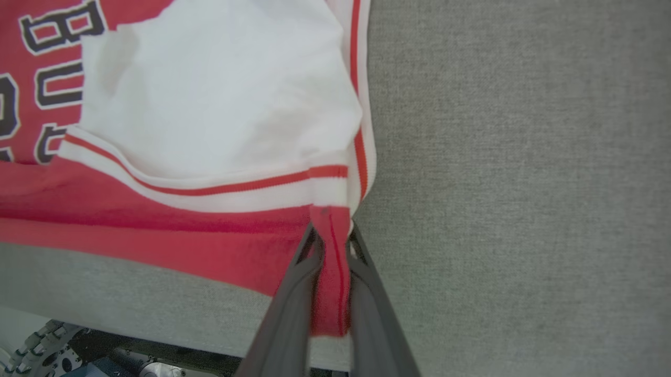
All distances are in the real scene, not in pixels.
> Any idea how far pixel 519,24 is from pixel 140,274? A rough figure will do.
9 inches
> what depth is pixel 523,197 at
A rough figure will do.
4 inches
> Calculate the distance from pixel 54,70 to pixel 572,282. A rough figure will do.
11 inches
